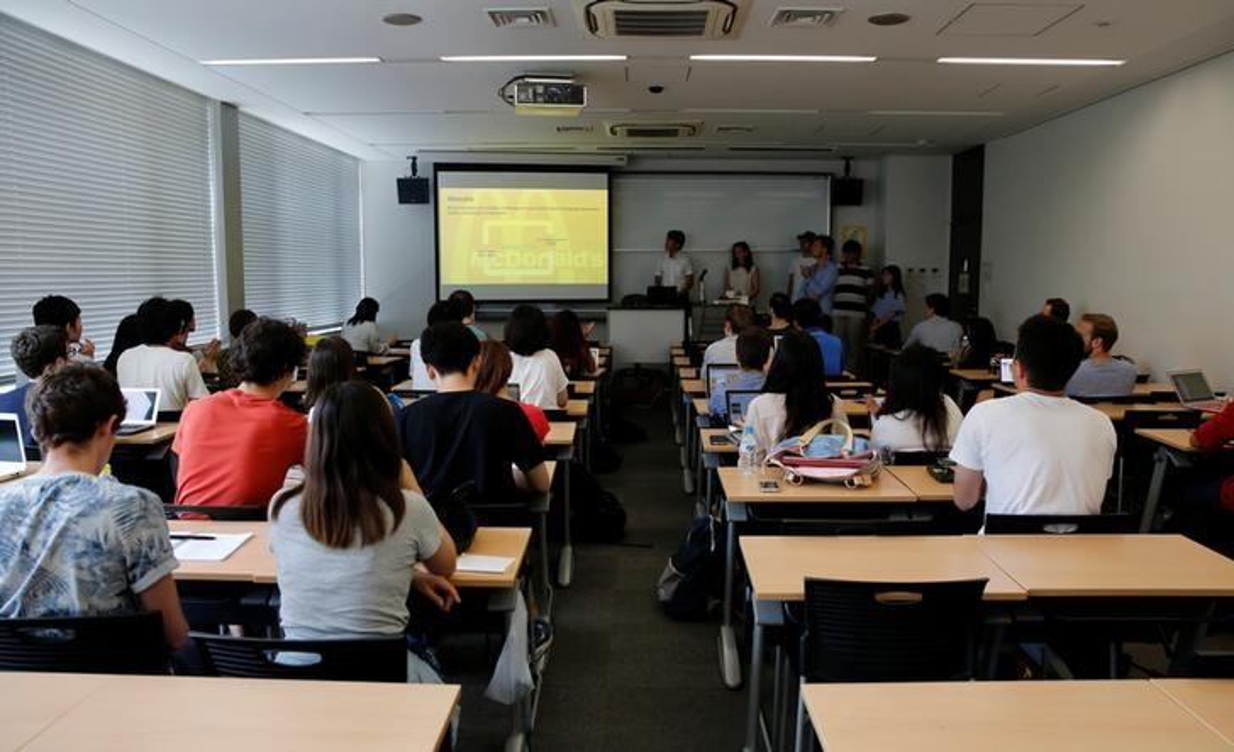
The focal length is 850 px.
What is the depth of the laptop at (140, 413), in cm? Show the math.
Opposite edges: (138, 388), (138, 432)
True size ≈ 23.7 cm
Size in the image = 432 - 388 = 44 px
Distance = focal length * true size / size in the image = 850 * 23.7 / 44 = 457.8 cm
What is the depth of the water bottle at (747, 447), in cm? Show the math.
Opposite edges: (749, 426), (747, 473)
True size ≈ 19.7 cm
Size in the image = sqrt((749 - 747)^2 + (473 - 426)^2) = 47 px
Distance = focal length * true size / size in the image = 850 * 19.7 / 47 = 356.3 cm
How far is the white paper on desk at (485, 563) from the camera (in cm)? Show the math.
Opposite edges: (456, 562), (509, 566)
True size ≈ 15.5 cm
Size in the image = sqrt((509 - 456)^2 + (566 - 562)^2) = 53 px
Distance = focal length * true size / size in the image = 850 * 15.5 / 53 = 248.6 cm
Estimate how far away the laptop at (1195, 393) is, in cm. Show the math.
Opposite edges: (1176, 371), (1216, 412)
True size ≈ 36.9 cm
Size in the image = sqrt((1216 - 1176)^2 + (412 - 371)^2) = 57 px
Distance = focal length * true size / size in the image = 850 * 36.9 / 57 = 550.3 cm
